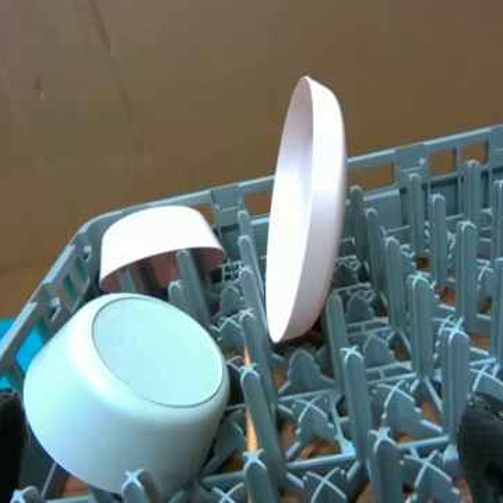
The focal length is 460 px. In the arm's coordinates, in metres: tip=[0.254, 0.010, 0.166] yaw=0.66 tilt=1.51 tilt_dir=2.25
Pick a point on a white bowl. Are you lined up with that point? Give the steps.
White bowl: at (127, 375)
Spot straight below the gripper: below the picture
Offset right in the picture ≈ -0.078 m
Offset up in the picture ≈ 0.107 m
Picture right, in the arm's axes = (cos(yaw), sin(yaw)) = (cos(0.66), sin(0.66)) = (0.790, 0.613)
Picture up, in the arm's axes = (-sin(yaw), cos(yaw)) = (-0.613, 0.790)
Move = offset right × picture right + offset up × picture up = -0.078 × (0.790, 0.613) + 0.107 × (-0.613, 0.790) = (-0.127, 0.037) m
Target = tip + move = (0.254, 0.010) + (-0.127, 0.037) = (0.127, 0.047) m
Length of the move = √((-0.127)² + 0.037²) = 0.132 m
Lined up (within 0.02 m)? 0.132 ≥ 0.02, so no
